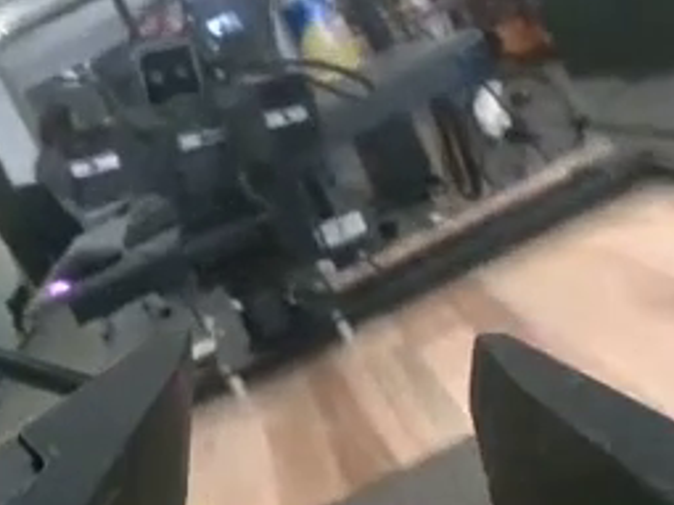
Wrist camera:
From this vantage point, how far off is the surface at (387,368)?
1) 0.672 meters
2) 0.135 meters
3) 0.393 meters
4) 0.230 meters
1
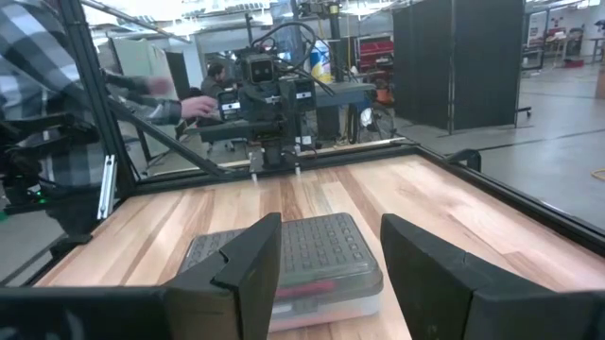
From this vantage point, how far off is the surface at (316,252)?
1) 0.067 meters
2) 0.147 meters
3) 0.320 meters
3
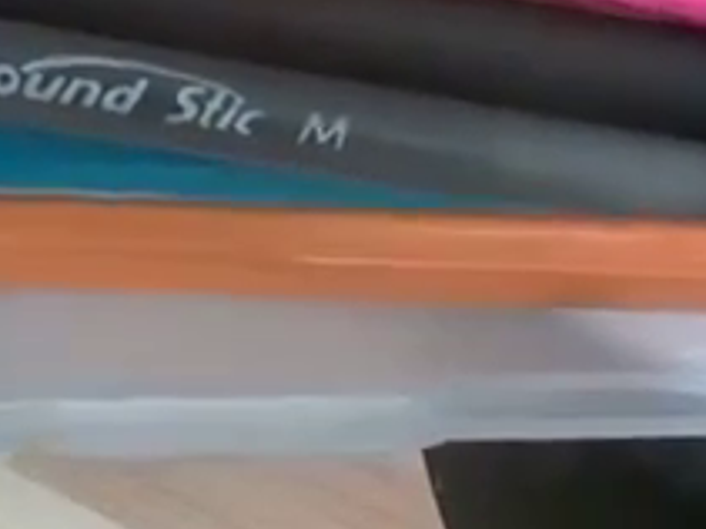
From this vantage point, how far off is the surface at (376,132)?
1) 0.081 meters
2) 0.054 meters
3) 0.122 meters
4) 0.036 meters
1
